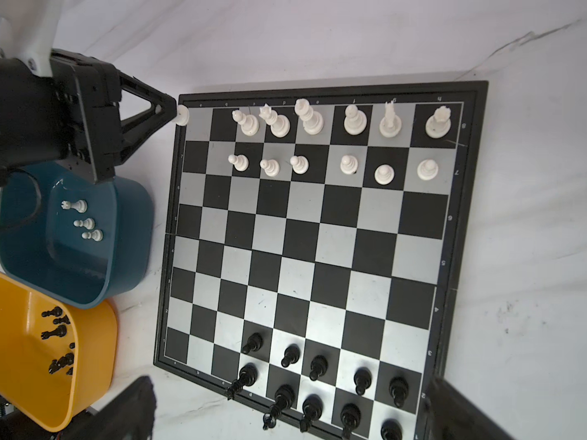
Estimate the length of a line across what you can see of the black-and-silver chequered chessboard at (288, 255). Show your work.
True span ≈ 31.1 cm
Edge pixels: (167, 238), (457, 280)
Span in the image = √((457 − 167)² + (280 − 238)²) = 293 px
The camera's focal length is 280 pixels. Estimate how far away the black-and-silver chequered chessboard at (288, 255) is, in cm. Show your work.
Distance from the camera = focal length × true span ÷ span in the image = 280 × 31.1 ÷ 293 = 29.7 cm
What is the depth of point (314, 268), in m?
0.27
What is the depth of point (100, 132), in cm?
17.4
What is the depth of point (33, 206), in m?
0.44
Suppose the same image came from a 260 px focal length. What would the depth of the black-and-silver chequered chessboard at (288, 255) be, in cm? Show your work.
Distance from the camera = focal length × true span ÷ span in the image = 260 × 31.1 ÷ 293 = 27.6 cm
